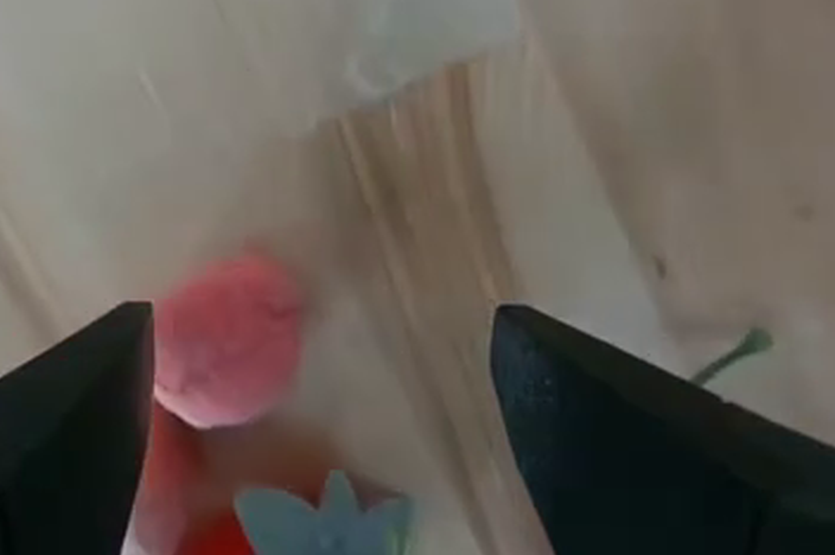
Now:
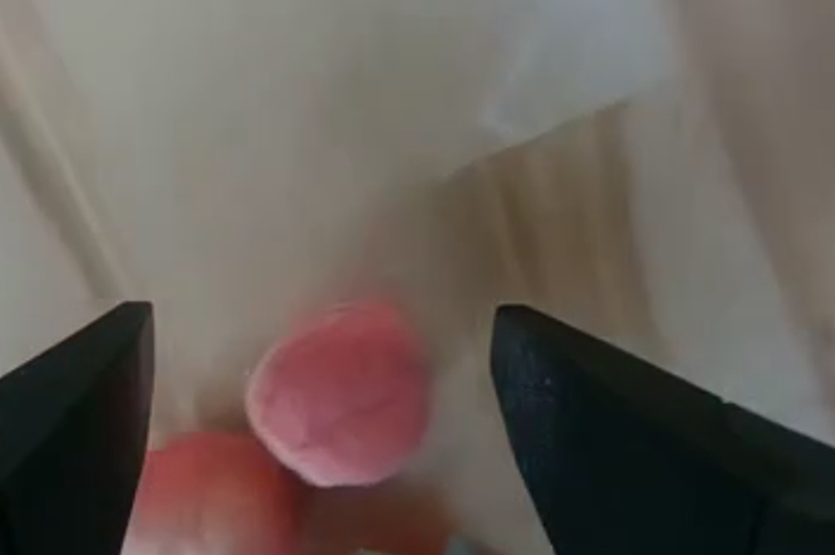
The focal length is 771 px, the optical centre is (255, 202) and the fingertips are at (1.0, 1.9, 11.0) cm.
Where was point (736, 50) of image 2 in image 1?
[576, 11]
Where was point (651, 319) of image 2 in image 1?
[505, 253]
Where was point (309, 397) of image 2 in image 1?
[187, 346]
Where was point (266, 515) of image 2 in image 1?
[157, 461]
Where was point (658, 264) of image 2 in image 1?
[510, 203]
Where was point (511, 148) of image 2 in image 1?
[370, 103]
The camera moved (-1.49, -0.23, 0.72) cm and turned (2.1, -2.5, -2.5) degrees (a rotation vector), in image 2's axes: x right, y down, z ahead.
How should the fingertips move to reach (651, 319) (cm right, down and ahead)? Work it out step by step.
In image 1: (505, 253)
Lens distortion: small
Without the rotation = (505, 253) rotated by (-2.1, 2.5, 2.5) degrees = (541, 294)
Parallax in x = 541 - 651 = -110 px
Pixels from centre = 541 - 255 = 286 px
Depth = (focal length * move right - pixels from centre * move ahead) / parallax = (771 * (-1.49) - 286 * 0.72) / (-110) = (-1148.79 - 205.92) / (-110) = -1354.71 / (-110) = 12.3 cm
Right of the camera = (x - centre x) * depth / focal length = (651 - 255) * 12.3 / 771 = 6.3 cm
Down from the camera = (y - centre y) * depth / focal length = (319 - 202) * 12.3 / 771 = 1.9 cm
From the fingertips = (right, down, depth) - fingertips = (6.3, 1.9, 12.3) - (1.0, 1.9, 11.0) = (5.3, 0.0, 1.3) cm
Between the fingers? no
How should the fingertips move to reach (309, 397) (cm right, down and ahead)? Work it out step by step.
In image 1: (187, 346)
Lens distortion: small
Without the rotation = (187, 346) rotated by (-2.1, 2.5, 2.5) degrees = (214, 373)
Parallax in x = 214 - 309 = -95 px
Pixels from centre = 214 - 255 = -41 px
Depth = (focal length * move right - pixels from centre * move ahead) / parallax = (771 * (-1.49) - (-41) * 0.72) / (-95) = (-1148.79 - (-29.52)) / (-95) = -1119.27 / (-95) = 11.8 cm
Right of the camera = (x - centre x) * depth / focal length = (309 - 255) * 11.8 / 771 = 0.8 cm
Down from the camera = (y - centre y) * depth / focal length = (397 - 202) * 11.8 / 771 = 3.0 cm
From the fingertips = (right, down, depth) - fingertips = (0.8, 3.0, 11.8) - (1.0, 1.9, 11.0) = (-0.2, 1.1, 0.8) cm
Between the fingers? maybe
